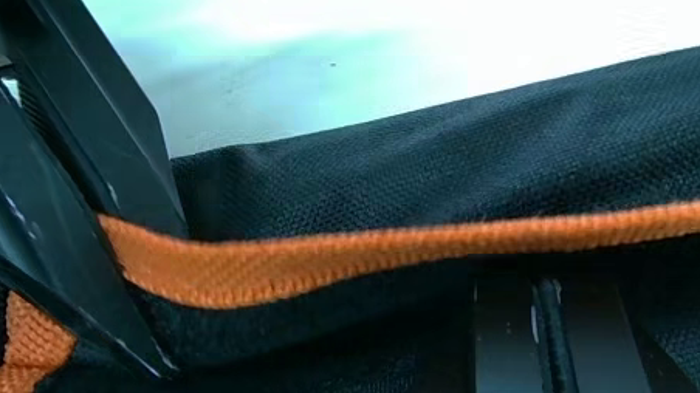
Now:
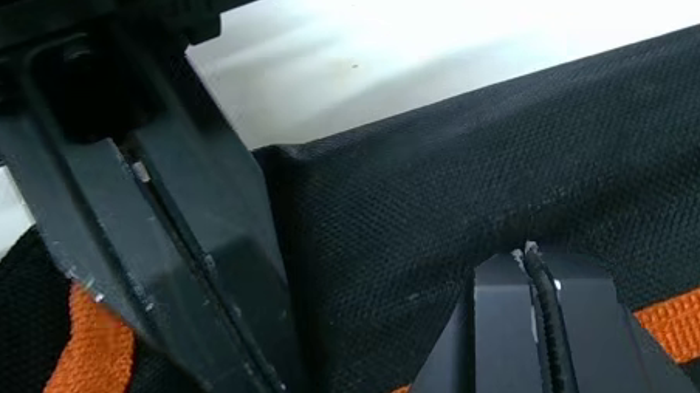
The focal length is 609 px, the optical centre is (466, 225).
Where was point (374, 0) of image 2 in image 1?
out of view
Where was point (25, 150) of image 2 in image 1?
out of view
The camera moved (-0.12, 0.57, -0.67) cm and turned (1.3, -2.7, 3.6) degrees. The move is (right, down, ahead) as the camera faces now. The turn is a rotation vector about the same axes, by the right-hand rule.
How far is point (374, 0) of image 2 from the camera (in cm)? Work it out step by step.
In image 1: out of view, so can't triangulate
Estimated depth: about 19.6 cm
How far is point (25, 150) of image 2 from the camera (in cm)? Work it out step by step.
In image 1: out of view, so can't triangulate
Estimated depth: about 9.6 cm
